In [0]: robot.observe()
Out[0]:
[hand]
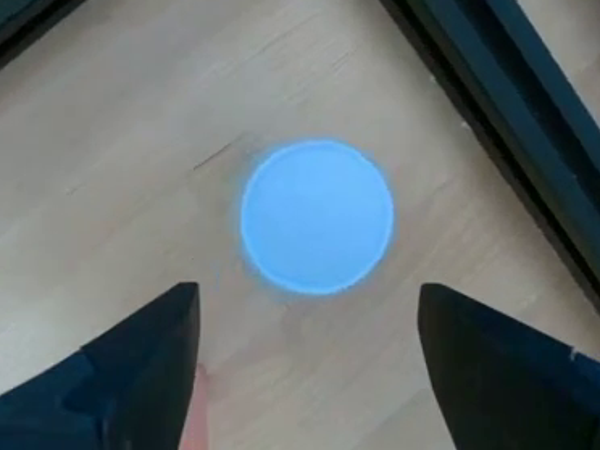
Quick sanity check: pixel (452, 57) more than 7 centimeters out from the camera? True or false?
true

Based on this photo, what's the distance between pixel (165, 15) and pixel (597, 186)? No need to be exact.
12 centimeters

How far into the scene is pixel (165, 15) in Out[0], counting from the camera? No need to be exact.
13 centimeters

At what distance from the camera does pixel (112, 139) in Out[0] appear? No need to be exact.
14 centimeters

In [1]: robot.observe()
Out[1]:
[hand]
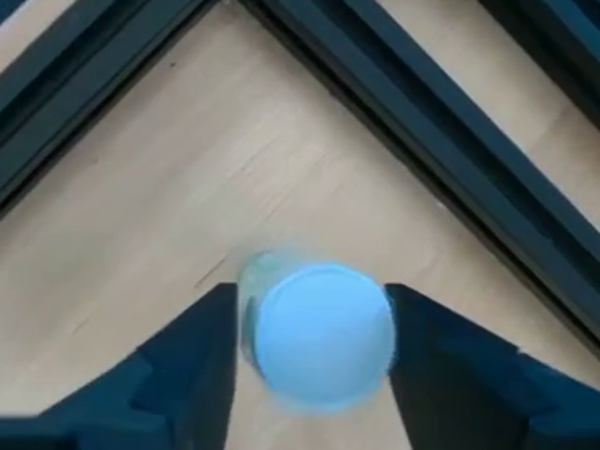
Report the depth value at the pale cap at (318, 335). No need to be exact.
9 centimeters

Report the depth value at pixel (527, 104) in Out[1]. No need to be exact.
16 centimeters

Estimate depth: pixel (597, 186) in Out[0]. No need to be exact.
14 centimeters

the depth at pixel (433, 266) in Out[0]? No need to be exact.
16 centimeters

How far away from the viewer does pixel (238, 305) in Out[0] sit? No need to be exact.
15 centimeters

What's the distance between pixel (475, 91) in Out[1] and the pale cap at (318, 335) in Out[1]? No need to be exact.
11 centimeters

